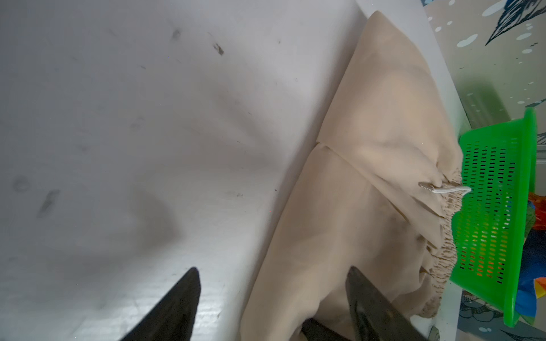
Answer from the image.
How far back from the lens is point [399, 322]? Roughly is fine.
6 centimeters.
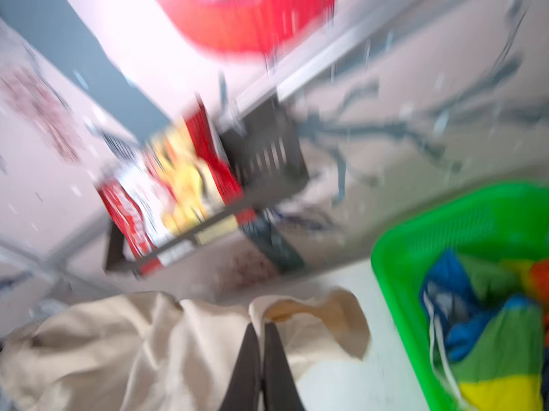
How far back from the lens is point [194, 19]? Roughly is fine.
31 centimeters.
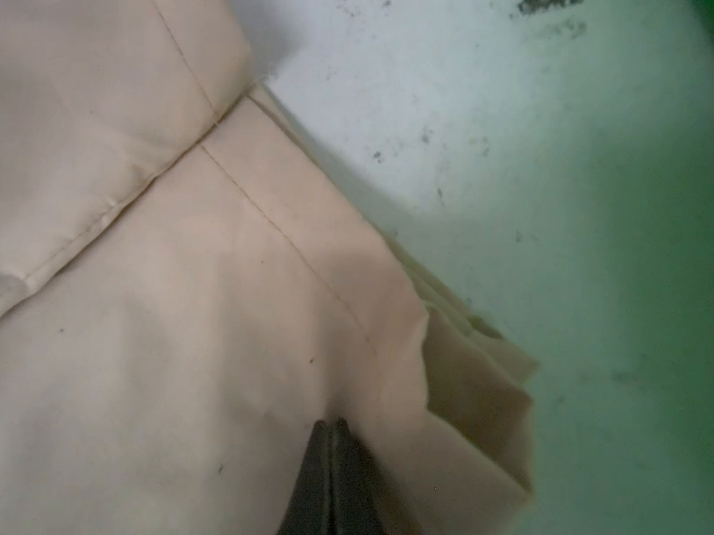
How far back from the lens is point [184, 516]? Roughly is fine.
9 centimeters.
